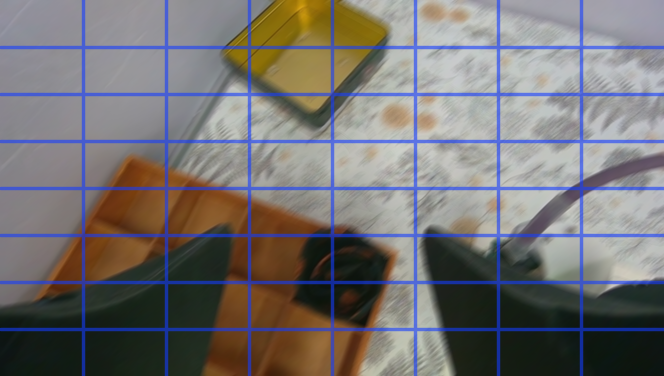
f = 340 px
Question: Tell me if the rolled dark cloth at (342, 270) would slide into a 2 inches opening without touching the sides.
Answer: No

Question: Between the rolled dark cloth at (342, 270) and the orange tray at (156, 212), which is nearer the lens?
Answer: rolled dark cloth

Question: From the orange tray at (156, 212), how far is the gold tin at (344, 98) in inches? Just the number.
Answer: 11.3

